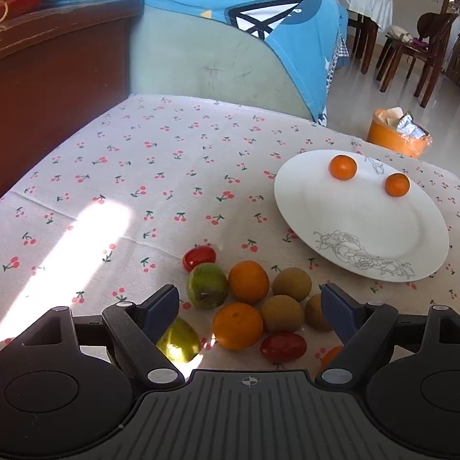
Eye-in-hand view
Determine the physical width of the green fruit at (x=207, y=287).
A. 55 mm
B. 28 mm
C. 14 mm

B.

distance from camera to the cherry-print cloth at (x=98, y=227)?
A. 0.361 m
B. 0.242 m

B.

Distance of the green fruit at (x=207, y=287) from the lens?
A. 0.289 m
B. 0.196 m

B.

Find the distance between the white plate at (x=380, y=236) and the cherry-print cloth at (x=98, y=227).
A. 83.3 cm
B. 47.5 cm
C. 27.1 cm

C.

